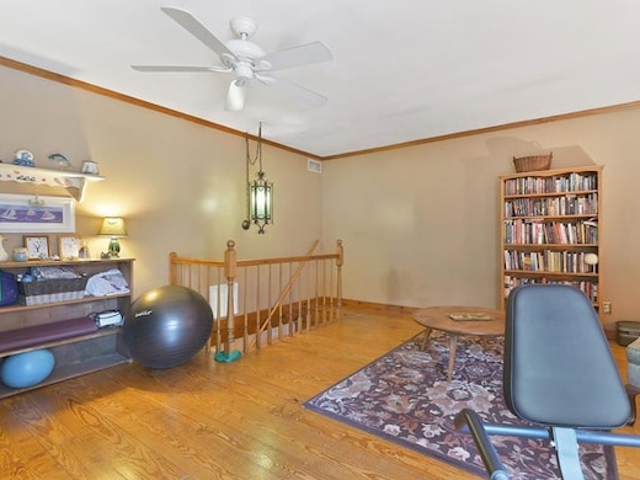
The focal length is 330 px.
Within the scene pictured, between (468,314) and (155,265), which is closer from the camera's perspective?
(468,314)

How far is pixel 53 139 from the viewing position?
319 centimetres

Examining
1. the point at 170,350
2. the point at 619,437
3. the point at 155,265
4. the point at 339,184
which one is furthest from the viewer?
the point at 339,184

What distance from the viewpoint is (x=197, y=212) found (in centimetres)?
431

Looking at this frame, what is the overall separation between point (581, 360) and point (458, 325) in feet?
5.41

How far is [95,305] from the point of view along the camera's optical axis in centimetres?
341

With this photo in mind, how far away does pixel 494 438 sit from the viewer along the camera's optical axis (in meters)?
1.95

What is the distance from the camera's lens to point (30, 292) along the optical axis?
9.09ft

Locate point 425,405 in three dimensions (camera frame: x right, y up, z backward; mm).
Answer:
(758, -1177, -2328)

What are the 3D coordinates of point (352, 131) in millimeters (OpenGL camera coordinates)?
(475, 1534, -4607)

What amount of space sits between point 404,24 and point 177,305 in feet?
9.27

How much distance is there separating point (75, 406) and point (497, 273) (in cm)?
450

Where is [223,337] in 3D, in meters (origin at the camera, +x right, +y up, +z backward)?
(-1.13, -1.16, -4.08)

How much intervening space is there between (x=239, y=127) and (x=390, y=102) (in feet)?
6.95

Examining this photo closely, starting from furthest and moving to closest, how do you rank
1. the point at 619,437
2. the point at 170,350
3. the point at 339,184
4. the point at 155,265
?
1. the point at 339,184
2. the point at 155,265
3. the point at 170,350
4. the point at 619,437

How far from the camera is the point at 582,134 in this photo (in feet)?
12.1

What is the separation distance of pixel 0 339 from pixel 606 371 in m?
3.77

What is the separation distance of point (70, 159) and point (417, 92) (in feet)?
11.1

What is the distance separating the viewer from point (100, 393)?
2.73 metres

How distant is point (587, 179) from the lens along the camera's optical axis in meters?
3.47

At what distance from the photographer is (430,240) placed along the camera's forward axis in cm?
490

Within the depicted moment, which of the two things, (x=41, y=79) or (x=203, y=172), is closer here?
(x=41, y=79)

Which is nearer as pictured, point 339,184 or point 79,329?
point 79,329
